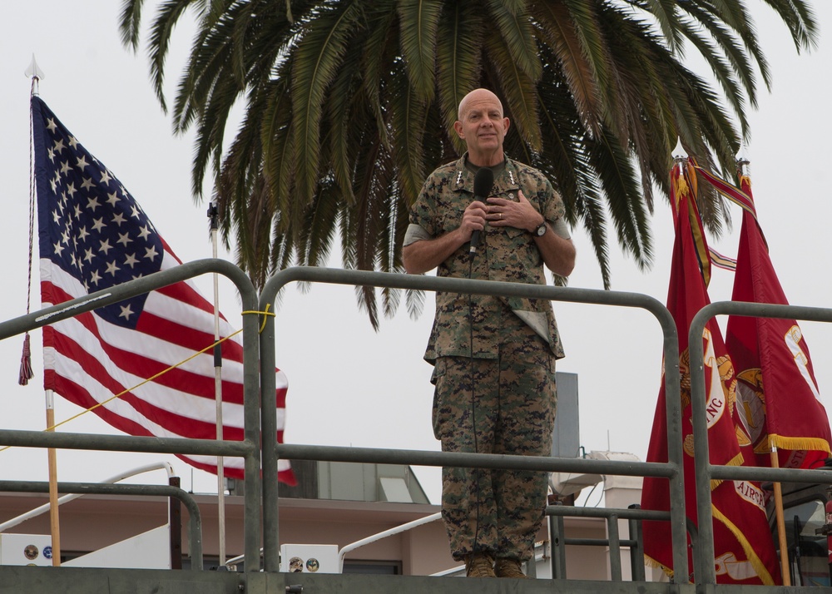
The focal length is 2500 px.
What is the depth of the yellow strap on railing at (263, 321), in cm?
825.0
